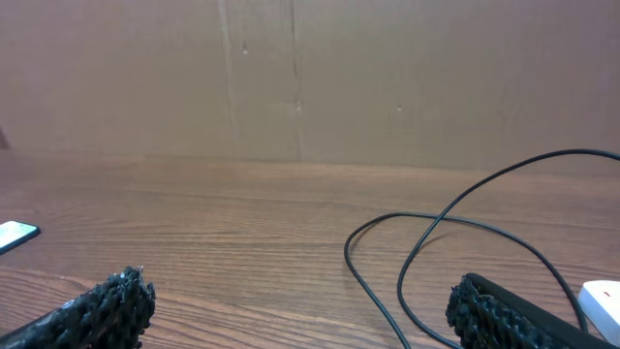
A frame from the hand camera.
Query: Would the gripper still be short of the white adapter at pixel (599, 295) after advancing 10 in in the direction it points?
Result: no
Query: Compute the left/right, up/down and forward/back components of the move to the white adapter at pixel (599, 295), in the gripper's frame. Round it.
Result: Go 0.26 m to the right, 0.15 m down and 0.14 m forward.
